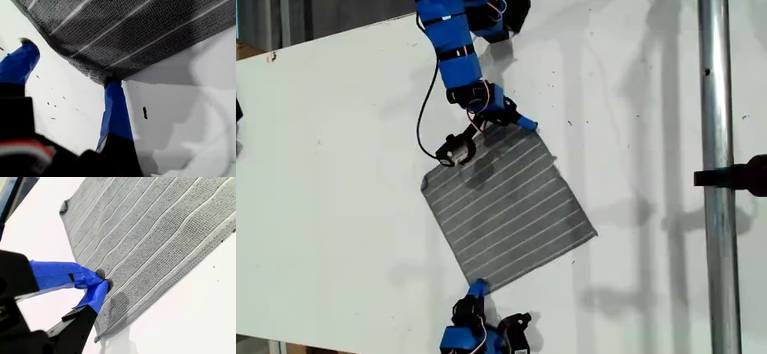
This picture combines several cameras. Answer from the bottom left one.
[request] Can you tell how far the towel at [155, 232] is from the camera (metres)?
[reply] 0.155 metres
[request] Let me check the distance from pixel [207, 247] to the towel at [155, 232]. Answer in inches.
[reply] 2.0 inches
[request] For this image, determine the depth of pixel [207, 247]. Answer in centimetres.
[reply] 11.9 centimetres
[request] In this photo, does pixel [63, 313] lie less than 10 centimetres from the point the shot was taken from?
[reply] No
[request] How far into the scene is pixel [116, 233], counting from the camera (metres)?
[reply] 0.190 metres
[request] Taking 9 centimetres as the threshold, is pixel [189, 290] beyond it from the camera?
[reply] Yes
